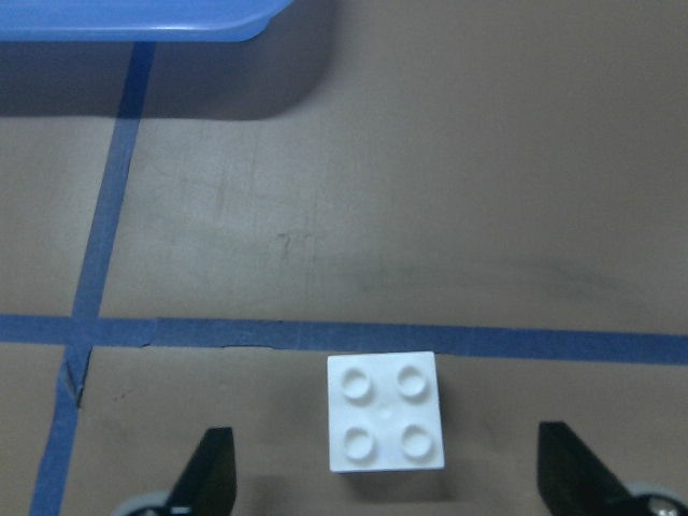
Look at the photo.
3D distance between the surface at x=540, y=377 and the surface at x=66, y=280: 170 mm
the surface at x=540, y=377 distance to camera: 162 mm
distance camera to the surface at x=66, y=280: 183 mm
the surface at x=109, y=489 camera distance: 158 mm
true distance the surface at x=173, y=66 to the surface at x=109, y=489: 164 mm
